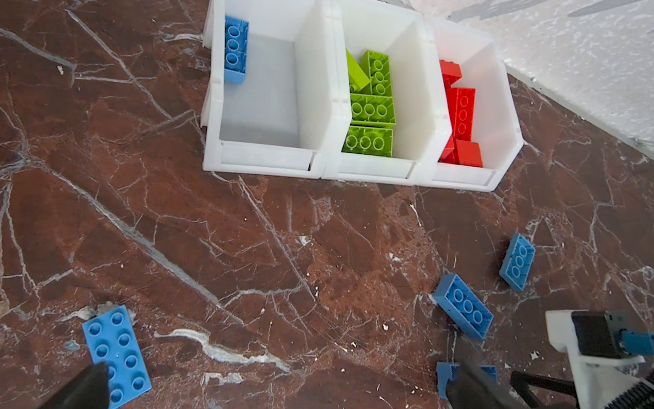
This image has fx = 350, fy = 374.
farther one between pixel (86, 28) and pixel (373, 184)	pixel (373, 184)
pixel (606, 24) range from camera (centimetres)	56
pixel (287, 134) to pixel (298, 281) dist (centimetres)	15
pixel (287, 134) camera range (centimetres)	38
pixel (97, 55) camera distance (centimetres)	31
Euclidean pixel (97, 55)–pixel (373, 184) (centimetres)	32
